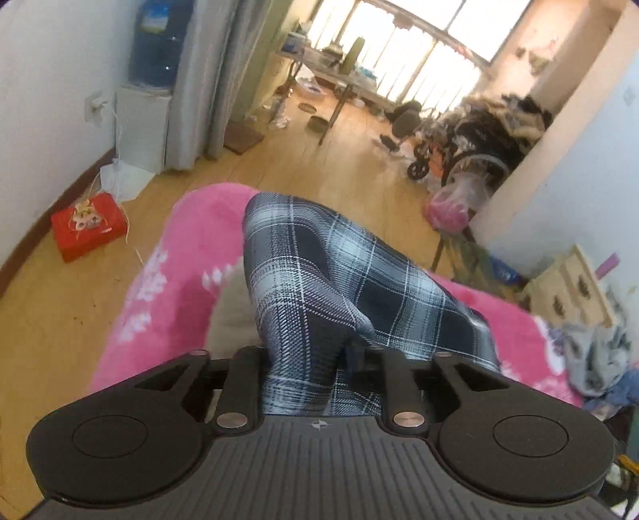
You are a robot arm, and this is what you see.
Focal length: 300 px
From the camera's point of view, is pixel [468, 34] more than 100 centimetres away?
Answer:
Yes.
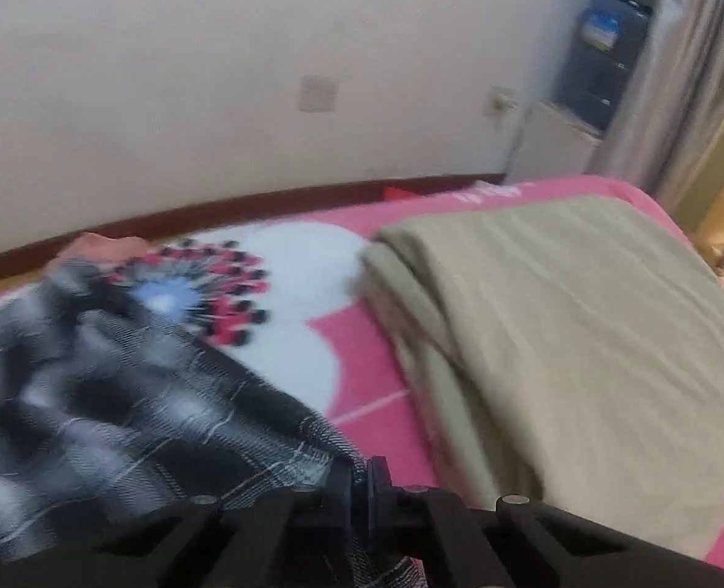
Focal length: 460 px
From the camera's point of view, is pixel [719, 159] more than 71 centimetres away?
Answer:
Yes.
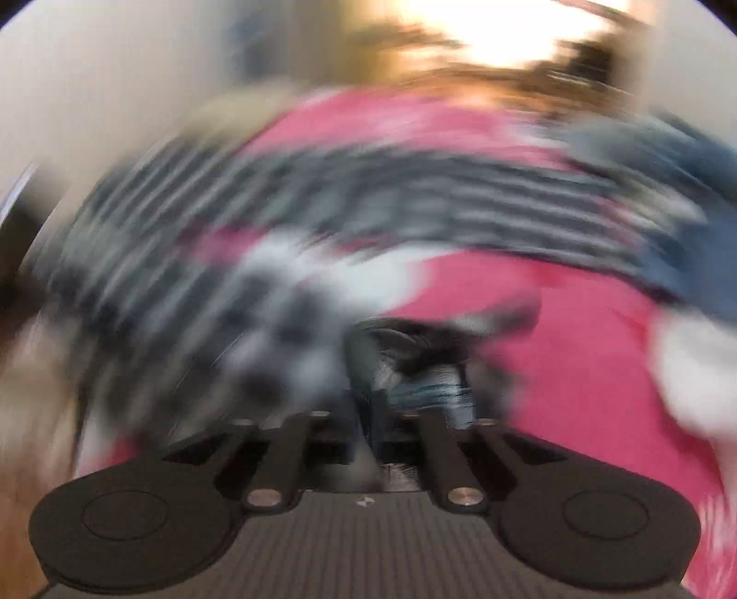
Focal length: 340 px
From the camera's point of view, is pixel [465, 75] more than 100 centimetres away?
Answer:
Yes.
